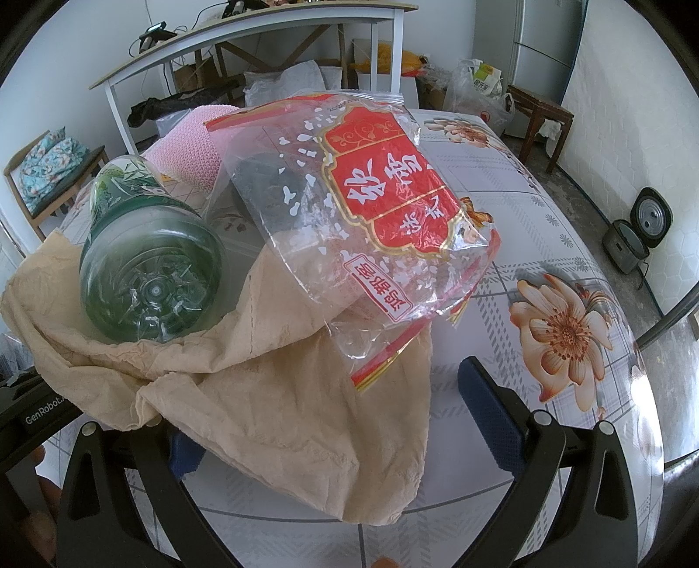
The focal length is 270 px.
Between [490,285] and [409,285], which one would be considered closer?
[409,285]

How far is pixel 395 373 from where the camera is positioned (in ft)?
0.36

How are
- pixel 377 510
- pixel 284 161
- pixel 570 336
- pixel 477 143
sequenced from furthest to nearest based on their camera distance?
pixel 477 143 > pixel 570 336 > pixel 284 161 > pixel 377 510

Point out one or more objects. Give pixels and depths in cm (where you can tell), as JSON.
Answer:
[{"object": "pink mesh roll", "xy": [192, 145]}, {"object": "table", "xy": [539, 226], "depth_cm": 18.1}, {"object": "clear plastic bag", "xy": [385, 204]}, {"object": "beige paper towel", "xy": [280, 406]}, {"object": "green bottle", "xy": [148, 271]}]

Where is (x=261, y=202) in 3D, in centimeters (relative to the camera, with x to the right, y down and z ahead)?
(-3.4, -3.4, 9.9)

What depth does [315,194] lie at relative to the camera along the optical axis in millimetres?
102

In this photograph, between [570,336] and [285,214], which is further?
[570,336]

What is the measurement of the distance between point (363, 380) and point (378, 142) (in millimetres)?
102

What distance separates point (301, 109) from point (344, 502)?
6.85 inches

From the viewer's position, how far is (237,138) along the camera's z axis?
0.342ft

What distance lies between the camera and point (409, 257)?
0.11 meters

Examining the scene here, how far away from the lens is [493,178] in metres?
0.22

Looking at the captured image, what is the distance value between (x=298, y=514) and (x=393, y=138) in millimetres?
175

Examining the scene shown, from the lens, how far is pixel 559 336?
0.410 ft

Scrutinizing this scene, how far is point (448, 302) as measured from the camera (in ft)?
0.37

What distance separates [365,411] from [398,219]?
8.2 centimetres

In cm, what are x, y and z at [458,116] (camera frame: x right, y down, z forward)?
(17.6, -27.1, 33.1)

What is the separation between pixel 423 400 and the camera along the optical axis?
10.2 cm
